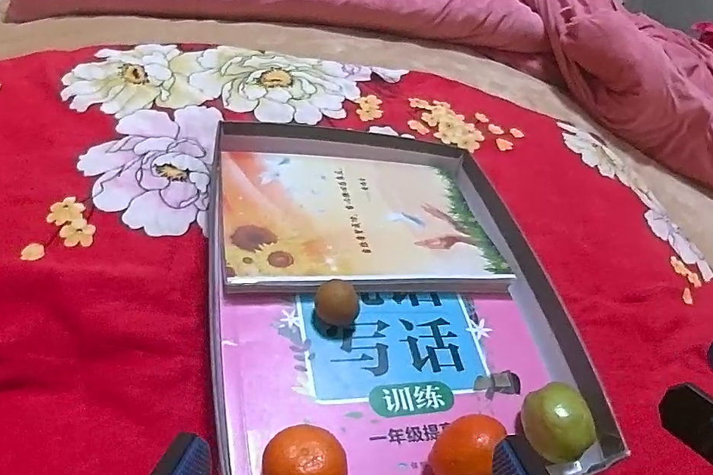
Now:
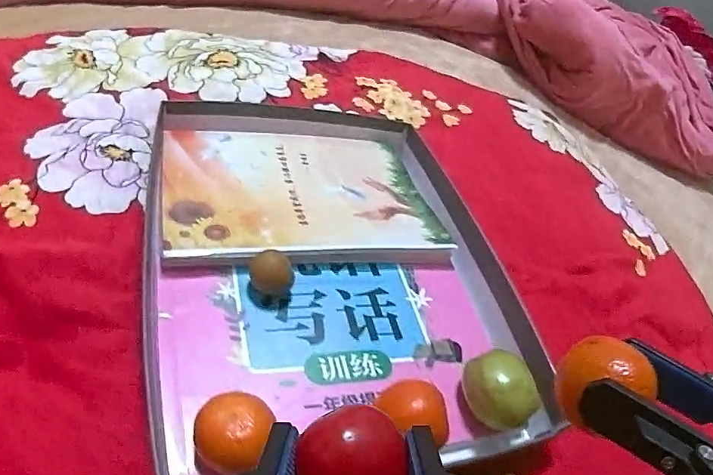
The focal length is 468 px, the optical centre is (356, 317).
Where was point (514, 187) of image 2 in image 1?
[567, 214]
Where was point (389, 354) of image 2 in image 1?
[450, 385]
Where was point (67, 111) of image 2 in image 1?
[120, 127]
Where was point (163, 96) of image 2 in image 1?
[219, 115]
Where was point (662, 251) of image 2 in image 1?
[708, 277]
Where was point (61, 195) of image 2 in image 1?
[118, 215]
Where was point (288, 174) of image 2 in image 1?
[348, 199]
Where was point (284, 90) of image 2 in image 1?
[339, 111]
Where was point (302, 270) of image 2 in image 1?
[365, 299]
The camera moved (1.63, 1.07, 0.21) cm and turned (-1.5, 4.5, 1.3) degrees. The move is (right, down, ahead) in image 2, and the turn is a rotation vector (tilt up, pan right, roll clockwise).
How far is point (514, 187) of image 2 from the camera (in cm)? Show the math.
Same point in image 1: (567, 214)
Lens distortion: too large to triangulate
Depth: about 42.7 cm
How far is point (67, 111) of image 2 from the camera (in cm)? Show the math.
Same point in image 1: (120, 127)
Lens distortion: too large to triangulate
Depth: about 30.6 cm
